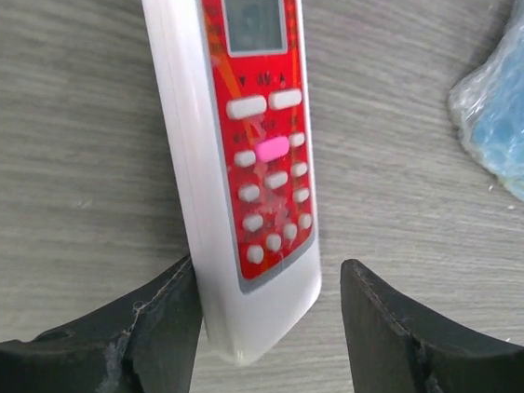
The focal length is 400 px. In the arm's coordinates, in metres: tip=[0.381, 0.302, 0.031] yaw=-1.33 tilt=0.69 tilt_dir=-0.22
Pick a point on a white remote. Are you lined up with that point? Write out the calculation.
White remote: pixel (224, 37)
Where the gripper would land, going straight down: (272, 265)
Error right in the image ≈ -0.021 m
Error up in the image ≈ 0.073 m
Image right, in the arm's axes = (cos(yaw), sin(yaw)) = (cos(-1.33), sin(-1.33)) = (0.238, -0.971)
Image up, in the arm's axes = (-sin(yaw), cos(yaw)) = (0.971, 0.238)
Move = error right × image right + error up × image up = -0.021 × (0.238, -0.971) + 0.073 × (0.971, 0.238) = (0.066, 0.038) m
Target = tip + move = (0.381, 0.302) + (0.066, 0.038) = (0.447, 0.340) m
Length of the move = √(0.066² + 0.038²) = 0.076 m
Lined up (within 0.02 m)? 0.076 ≥ 0.02, so no
